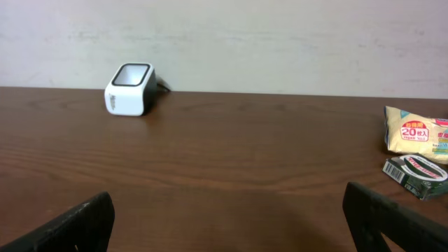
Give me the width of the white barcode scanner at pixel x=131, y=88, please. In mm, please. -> Looks like 116 millimeters.
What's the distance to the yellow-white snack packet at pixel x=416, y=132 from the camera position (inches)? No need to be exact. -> About 15 inches from the camera.
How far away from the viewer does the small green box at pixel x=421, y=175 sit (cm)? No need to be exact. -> I'd say 31 centimeters.
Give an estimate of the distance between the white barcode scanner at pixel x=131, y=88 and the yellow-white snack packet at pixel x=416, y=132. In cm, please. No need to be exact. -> Somewhere around 53 centimeters.
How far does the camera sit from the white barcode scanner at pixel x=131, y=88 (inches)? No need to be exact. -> 19 inches, roughly.
